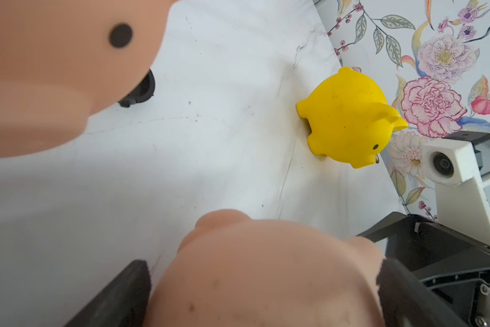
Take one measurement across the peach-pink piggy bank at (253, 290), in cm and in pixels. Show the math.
Physical span ≈ 7.3 cm
Edges: (153, 290), (376, 290)
Span in the image = 376 - 153 = 223 px
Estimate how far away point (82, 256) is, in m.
0.11
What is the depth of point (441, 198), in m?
0.23
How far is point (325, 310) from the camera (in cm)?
7.4
